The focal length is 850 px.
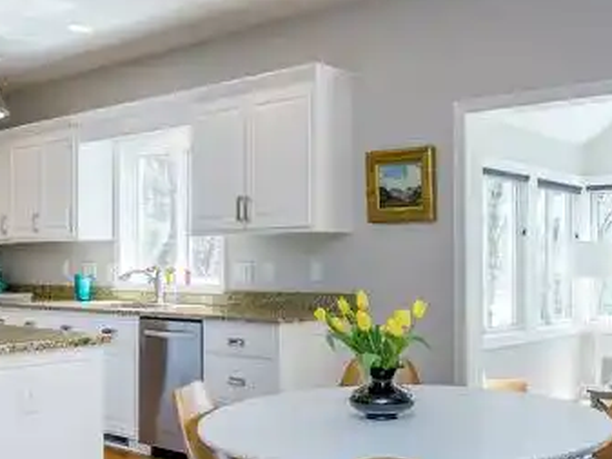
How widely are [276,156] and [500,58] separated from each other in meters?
1.33

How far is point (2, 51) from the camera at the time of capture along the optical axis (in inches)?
231

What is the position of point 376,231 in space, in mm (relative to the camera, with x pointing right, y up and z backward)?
(390, -13, -4560)

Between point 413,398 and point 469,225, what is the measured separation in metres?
1.71

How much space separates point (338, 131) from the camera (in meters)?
4.62

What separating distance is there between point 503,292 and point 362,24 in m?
2.49

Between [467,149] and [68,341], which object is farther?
[467,149]

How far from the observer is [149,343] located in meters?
5.02

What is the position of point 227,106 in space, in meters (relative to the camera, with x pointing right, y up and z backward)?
(-0.43, 0.70, -4.96)

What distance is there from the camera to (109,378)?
530 centimetres

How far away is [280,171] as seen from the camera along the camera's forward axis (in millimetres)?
4670

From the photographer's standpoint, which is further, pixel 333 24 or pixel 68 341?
pixel 333 24

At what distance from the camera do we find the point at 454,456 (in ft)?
6.22

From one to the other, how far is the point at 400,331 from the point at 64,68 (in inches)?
182

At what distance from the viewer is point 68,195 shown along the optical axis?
20.0 feet

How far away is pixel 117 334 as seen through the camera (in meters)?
5.21

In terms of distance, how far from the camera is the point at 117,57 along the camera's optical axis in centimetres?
597

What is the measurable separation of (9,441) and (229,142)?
7.49 ft

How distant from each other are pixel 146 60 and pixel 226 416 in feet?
13.1

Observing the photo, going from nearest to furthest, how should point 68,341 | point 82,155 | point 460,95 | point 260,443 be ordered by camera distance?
point 260,443 → point 68,341 → point 460,95 → point 82,155

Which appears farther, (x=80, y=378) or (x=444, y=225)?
(x=444, y=225)

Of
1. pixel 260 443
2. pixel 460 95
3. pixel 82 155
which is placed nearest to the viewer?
pixel 260 443

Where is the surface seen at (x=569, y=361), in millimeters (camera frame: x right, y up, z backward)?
(2137, -1074, -6694)
